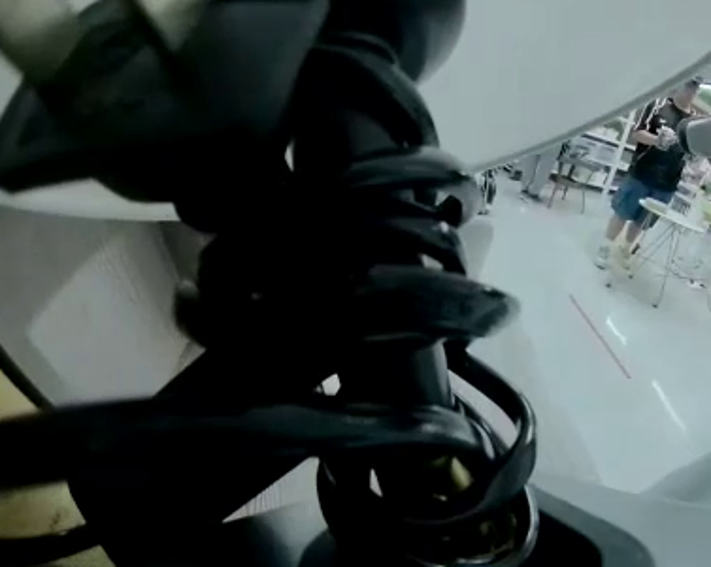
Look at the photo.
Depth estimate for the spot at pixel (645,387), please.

94 cm

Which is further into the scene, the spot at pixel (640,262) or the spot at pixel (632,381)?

The spot at pixel (640,262)

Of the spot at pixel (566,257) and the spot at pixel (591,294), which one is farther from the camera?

The spot at pixel (566,257)

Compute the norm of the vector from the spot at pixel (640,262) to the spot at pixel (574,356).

177 cm

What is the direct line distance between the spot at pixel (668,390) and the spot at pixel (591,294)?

89 cm

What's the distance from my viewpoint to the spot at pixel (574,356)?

120 cm

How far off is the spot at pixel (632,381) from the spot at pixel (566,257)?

132 cm

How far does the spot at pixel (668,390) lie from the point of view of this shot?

87 cm

